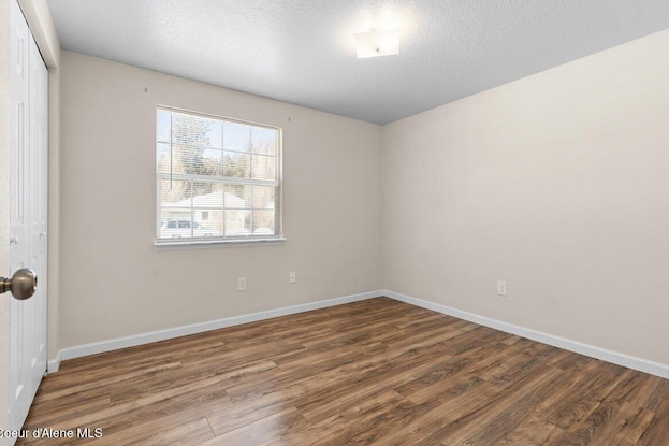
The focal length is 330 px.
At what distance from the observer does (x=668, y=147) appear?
2176mm

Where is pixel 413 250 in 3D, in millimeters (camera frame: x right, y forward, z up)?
(966, 3970, -339)

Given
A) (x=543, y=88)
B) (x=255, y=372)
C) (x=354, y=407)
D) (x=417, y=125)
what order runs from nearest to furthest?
1. (x=354, y=407)
2. (x=255, y=372)
3. (x=543, y=88)
4. (x=417, y=125)

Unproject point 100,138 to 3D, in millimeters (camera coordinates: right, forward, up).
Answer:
(-1844, 2575, 668)

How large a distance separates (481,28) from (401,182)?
211cm

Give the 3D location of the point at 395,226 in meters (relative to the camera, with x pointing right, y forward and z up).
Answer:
(0.79, 4.22, -0.04)

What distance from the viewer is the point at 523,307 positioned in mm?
2940

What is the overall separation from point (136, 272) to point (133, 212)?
503 millimetres

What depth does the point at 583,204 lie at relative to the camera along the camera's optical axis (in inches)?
100

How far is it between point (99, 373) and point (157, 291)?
2.43 feet

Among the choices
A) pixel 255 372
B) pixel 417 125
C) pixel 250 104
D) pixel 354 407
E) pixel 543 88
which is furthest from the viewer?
pixel 417 125

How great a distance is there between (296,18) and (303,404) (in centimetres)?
236

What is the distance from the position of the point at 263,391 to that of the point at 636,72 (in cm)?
333

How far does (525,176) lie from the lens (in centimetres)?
292

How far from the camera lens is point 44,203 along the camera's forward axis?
217 centimetres

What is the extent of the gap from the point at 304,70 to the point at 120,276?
229 centimetres

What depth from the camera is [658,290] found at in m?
2.21

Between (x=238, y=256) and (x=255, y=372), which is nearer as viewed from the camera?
(x=255, y=372)

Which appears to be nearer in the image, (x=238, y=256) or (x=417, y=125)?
(x=238, y=256)

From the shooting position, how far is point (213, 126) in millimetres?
3149

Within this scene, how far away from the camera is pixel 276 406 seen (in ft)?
6.06

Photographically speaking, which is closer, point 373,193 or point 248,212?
point 248,212

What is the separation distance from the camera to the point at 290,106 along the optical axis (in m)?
3.60
